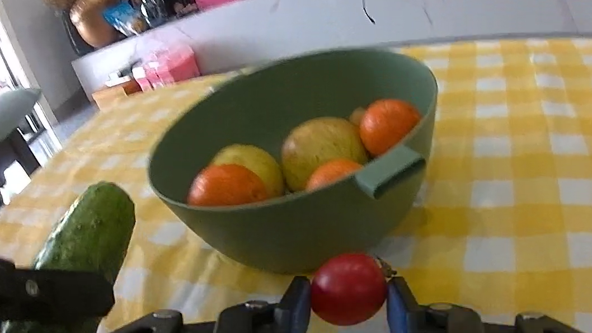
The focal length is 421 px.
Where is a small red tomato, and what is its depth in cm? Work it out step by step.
Location: (349, 287)
Edge pixels: (348, 254), (350, 326)
Size in pixels = sqrt((350 - 348)**2 + (326 - 254)**2) = 72 px
Real size ~ 2.5 cm
Distance from the camera = focal length * real size / size in pixels = 421 * 2.5 / 72 = 14.6 cm
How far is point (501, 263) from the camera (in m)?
0.229
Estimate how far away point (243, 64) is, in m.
1.888
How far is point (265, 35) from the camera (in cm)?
176.5
